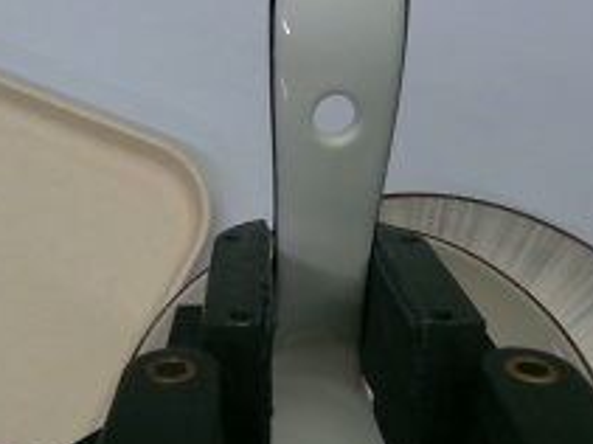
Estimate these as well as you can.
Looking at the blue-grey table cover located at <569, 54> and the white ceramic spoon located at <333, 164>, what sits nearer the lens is the white ceramic spoon.
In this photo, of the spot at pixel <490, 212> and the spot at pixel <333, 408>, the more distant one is the spot at pixel <490, 212>.
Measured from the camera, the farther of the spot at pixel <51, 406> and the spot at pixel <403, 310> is the spot at pixel <51, 406>.
